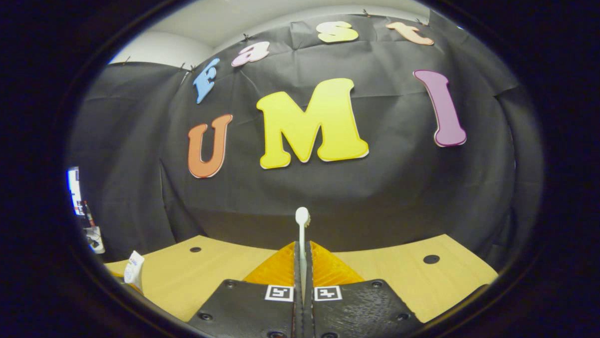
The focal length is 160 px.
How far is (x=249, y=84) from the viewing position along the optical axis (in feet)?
1.913

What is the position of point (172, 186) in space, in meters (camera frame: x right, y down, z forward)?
(-0.721, 0.103, 0.675)

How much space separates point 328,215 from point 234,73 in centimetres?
84.4

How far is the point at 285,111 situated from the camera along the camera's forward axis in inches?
20.22

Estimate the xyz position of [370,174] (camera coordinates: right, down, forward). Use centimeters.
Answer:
(19.9, 1.7, 41.7)

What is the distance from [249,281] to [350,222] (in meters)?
0.424

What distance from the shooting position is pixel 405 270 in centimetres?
26.8

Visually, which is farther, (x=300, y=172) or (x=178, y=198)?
(x=178, y=198)

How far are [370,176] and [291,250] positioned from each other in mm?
363

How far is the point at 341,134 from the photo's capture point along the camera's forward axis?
0.448m

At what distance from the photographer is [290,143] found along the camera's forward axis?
1.650 ft

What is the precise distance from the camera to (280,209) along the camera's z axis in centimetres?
50.1

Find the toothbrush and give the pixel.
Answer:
[302, 234]

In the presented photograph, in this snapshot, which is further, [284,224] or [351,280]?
[284,224]

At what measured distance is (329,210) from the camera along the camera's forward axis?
45.4 cm

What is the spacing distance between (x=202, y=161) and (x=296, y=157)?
0.452 metres

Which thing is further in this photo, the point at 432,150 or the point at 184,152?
the point at 184,152

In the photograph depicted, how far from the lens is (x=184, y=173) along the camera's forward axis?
2.178ft
